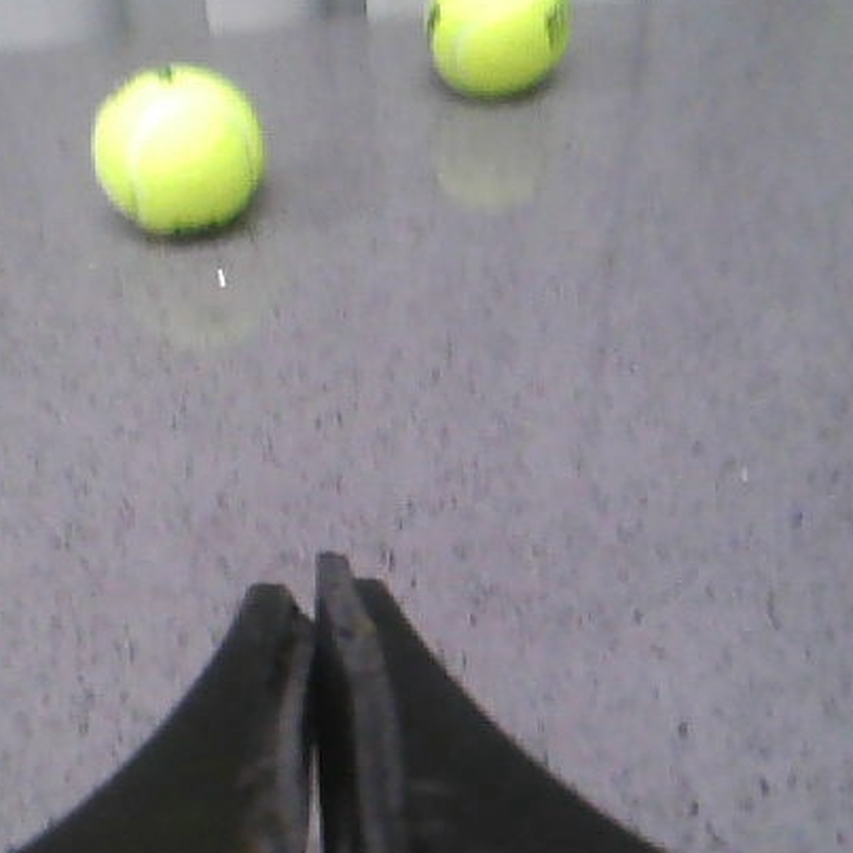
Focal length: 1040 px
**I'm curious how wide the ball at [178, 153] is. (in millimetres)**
71 millimetres

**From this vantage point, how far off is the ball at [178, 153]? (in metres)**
0.410 metres

